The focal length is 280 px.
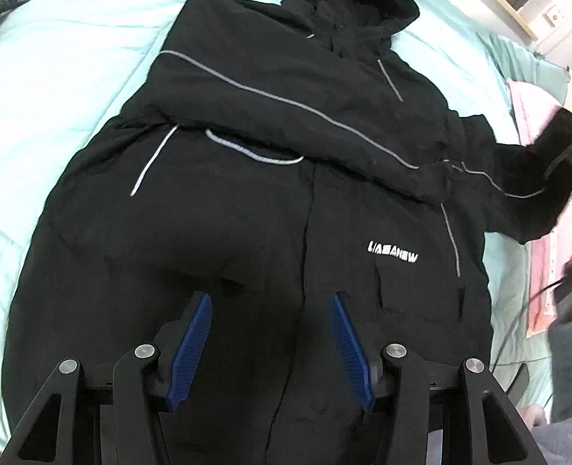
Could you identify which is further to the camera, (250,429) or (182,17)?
(182,17)

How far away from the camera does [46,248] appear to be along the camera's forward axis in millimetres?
167

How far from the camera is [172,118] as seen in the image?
0.235 m

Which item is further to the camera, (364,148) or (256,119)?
(364,148)

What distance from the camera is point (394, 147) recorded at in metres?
0.317

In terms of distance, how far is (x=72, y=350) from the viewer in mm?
156

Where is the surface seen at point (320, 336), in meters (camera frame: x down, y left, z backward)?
(0.090, -0.030, -0.225)

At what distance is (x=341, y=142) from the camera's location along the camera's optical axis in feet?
0.944

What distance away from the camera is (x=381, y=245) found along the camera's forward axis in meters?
0.273

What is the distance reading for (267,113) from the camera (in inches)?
10.41

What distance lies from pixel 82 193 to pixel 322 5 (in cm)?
43.9

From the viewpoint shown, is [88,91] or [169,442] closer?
[169,442]

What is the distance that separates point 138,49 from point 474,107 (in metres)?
0.641

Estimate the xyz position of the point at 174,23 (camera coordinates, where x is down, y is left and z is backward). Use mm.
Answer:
(-259, 137, -249)

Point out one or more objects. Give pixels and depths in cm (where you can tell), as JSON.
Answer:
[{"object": "sleeve", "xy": [516, 183]}, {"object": "large black hooded jacket", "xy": [261, 205], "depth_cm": 24.4}, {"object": "mint green bed", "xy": [55, 97], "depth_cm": 21.1}]

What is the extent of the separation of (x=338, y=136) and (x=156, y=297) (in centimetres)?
24.2

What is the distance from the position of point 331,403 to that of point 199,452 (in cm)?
12.1

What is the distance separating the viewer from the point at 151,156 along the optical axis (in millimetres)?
224
